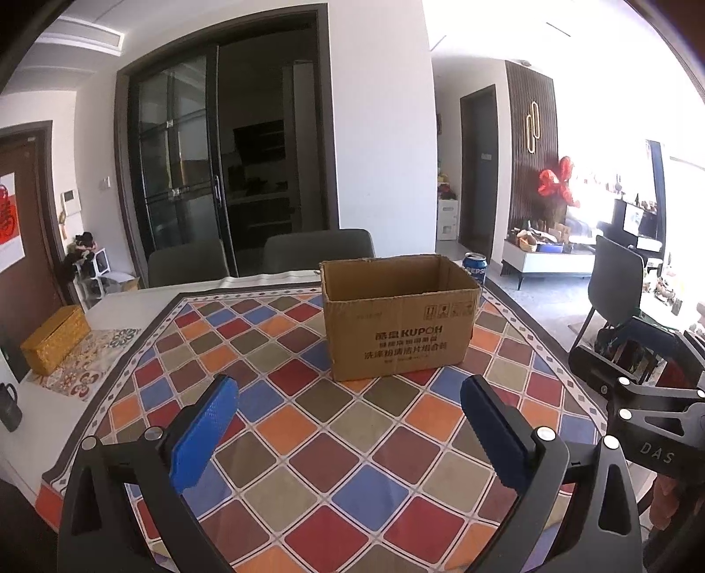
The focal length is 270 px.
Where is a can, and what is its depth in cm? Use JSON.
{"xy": [473, 263], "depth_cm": 59.0}
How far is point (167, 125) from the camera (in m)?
1.230
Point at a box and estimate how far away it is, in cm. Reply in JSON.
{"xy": [395, 315], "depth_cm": 36.7}
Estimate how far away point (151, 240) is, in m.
1.583
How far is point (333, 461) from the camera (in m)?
0.295
